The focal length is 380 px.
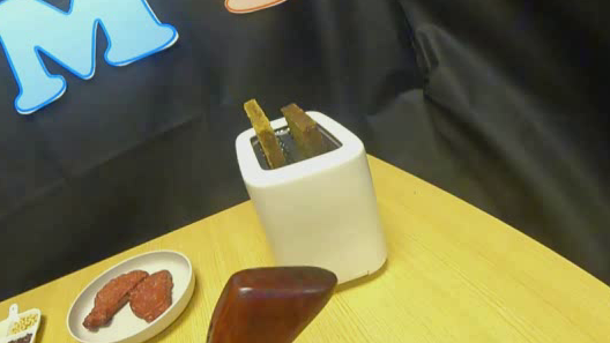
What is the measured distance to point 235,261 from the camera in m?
0.496

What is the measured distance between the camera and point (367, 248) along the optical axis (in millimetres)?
370

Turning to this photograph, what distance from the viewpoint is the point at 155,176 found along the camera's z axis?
2.447 feet

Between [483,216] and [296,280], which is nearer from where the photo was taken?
[296,280]

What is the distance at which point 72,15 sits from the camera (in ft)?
2.005

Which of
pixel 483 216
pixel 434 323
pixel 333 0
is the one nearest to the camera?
pixel 434 323

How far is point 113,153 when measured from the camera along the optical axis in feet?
2.293

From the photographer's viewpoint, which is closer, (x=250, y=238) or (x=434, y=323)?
(x=434, y=323)

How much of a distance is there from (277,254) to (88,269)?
0.457 meters

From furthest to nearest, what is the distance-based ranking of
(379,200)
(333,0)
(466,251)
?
(333,0), (379,200), (466,251)

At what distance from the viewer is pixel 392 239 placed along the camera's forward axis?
1.460 ft

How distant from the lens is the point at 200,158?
2.568 ft

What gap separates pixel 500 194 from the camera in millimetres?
758

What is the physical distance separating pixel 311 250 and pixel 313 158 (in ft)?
0.335

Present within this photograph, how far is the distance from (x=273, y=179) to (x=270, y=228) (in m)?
0.058

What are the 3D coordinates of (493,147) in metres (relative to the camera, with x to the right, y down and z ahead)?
(0.416, -0.076, 0.742)

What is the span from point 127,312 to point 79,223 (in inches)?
14.45

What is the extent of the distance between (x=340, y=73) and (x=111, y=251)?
0.717 m

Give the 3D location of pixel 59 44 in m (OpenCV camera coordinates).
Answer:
(-0.481, -0.329, 0.611)

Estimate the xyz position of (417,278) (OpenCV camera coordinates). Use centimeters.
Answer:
(12.4, 12.3, 36.8)

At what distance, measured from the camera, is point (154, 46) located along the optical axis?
0.702 metres

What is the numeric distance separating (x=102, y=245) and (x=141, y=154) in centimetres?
24.8
